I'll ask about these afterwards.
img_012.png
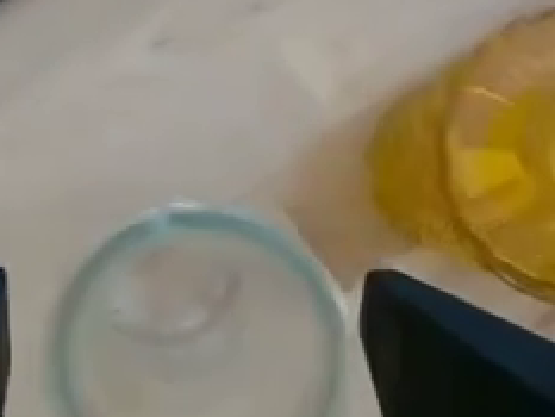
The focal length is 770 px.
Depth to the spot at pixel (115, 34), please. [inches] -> 9.9 inches
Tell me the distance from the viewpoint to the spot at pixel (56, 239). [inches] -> 9.8 inches
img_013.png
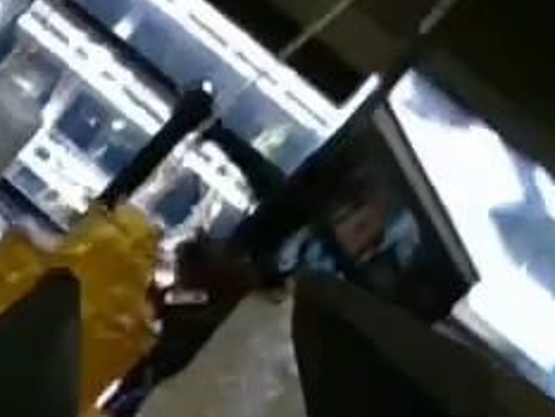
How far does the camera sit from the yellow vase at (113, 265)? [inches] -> 10.6 inches
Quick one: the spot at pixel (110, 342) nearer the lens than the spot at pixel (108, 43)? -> Yes
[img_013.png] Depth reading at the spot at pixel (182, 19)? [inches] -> 137.5 inches
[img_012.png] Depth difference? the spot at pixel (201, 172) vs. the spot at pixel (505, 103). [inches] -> 2.8 inches
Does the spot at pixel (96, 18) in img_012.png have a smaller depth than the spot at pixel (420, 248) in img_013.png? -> Yes
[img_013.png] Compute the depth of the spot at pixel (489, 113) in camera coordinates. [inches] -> 141.1 inches
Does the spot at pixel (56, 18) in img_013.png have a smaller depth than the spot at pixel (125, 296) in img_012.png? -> No
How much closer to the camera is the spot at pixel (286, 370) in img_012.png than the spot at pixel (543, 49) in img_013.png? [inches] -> 131.6 inches
